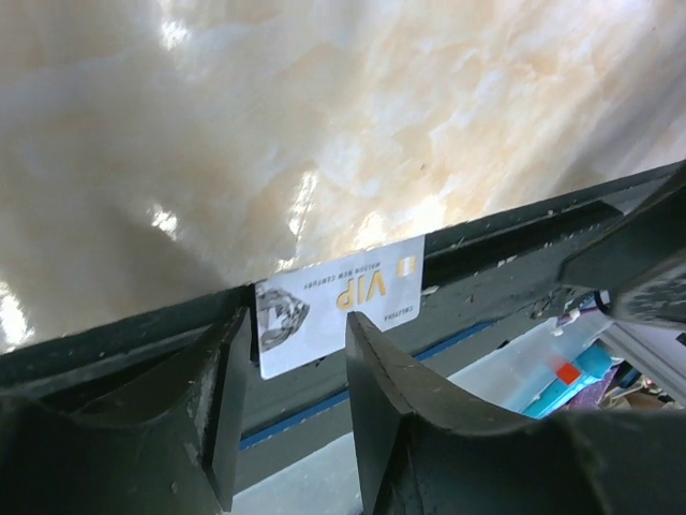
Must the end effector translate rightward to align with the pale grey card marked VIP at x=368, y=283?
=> Yes
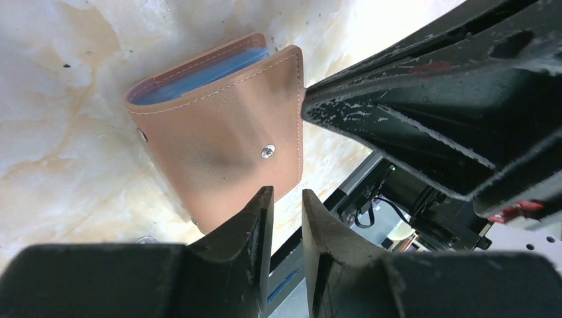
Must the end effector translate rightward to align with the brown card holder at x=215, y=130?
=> No
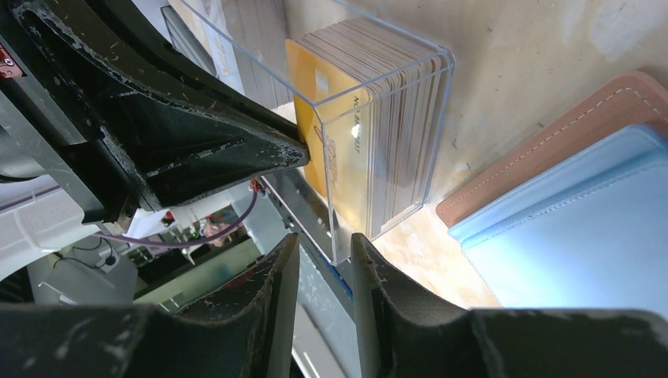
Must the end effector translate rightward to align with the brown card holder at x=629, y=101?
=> Yes
